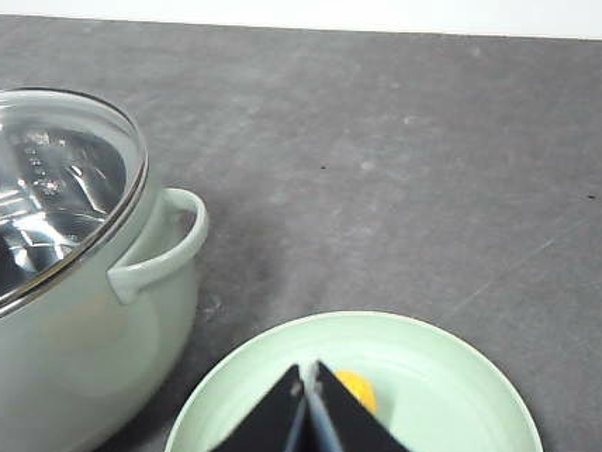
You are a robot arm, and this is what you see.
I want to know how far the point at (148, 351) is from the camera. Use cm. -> Around 35.8 centimeters
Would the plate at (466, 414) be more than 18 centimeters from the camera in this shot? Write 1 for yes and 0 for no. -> 1
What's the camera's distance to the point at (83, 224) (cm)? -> Around 46.7 centimeters
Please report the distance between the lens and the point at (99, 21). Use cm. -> Around 93.7 centimeters
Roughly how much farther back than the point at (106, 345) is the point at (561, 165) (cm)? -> Around 20.6 centimeters
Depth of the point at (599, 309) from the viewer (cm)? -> Around 41.4 centimeters
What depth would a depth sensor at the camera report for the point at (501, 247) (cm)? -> Around 47.2 centimeters
